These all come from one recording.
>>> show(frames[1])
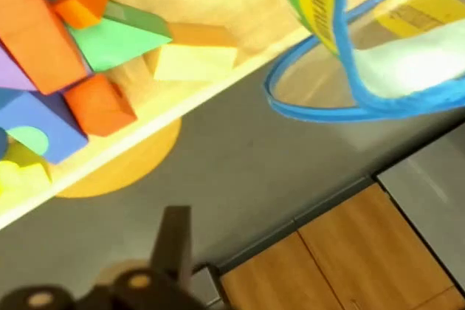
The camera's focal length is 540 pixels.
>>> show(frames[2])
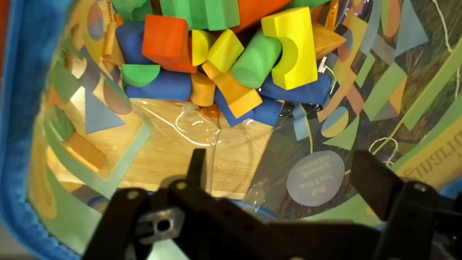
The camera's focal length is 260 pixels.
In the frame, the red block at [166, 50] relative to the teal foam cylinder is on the left.
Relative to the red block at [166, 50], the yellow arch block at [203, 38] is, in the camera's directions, 3.0 centimetres to the right, 2.2 centimetres up and 3.3 centimetres forward.
